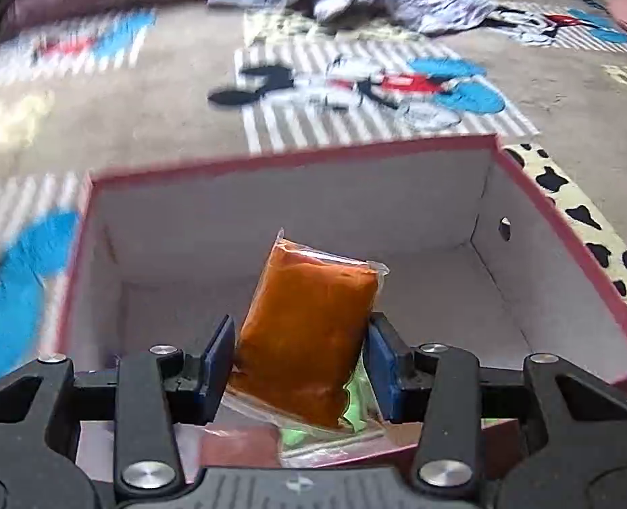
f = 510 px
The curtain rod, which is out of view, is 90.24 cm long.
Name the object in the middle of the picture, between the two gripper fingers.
It is a clear plastic packet filled with something orange.
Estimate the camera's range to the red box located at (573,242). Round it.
10 inches or so.
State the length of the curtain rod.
The curtain rod is 90.24 cm long.
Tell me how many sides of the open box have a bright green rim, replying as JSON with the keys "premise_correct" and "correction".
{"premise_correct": false, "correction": "The rim of the open box is pinkish red, not bright green."}
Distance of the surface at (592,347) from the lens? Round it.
Looks like 10 inches.
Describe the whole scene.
A dark two-fingered gripper holds an orange packet in clear plastic over an open box with a pale interior and a pinkish-red rim. A few other items, including something bright green, lie in the near part of the box. The box rests on a patterned fabric with stripes, cartoon characters and cow-like spots.
